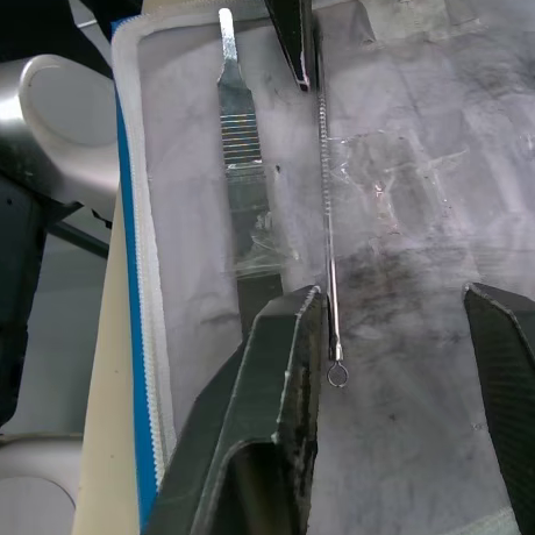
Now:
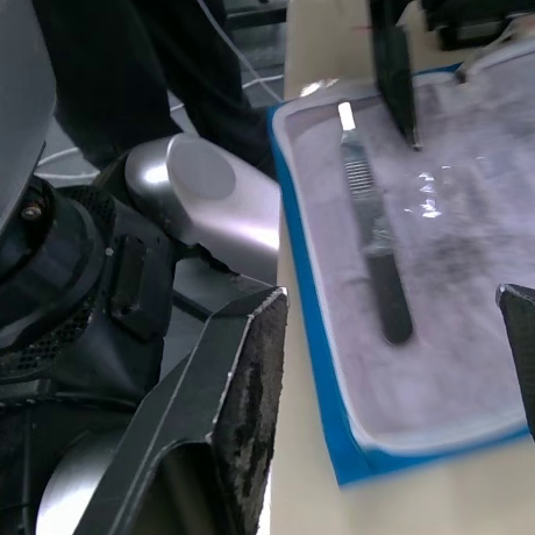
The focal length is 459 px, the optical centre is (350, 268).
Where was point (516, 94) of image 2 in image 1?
[481, 25]
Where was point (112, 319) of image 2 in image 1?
out of view
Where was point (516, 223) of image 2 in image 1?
[471, 230]
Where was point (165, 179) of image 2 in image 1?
[19, 119]
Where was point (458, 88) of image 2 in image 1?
[398, 7]
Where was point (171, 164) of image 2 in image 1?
[27, 99]
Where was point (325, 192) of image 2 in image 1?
[184, 167]
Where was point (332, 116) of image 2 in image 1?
[208, 42]
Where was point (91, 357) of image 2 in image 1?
out of view
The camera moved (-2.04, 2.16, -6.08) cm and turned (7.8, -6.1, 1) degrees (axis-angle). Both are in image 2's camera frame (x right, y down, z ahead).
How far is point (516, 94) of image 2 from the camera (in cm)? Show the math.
In image 1: (481, 25)
Lens distortion: small
Corrected for the turn = (481, 25) rotated by (-7.8, 6.1, -1) degrees = (522, 91)
Parallax in x = 522 − 516 = 6 px, too small to triangulate
Depth by eye ≈ 20.4 cm
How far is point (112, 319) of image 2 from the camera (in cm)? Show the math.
In image 1: out of view, so can't triangulate
Depth by eye ≈ 26.1 cm
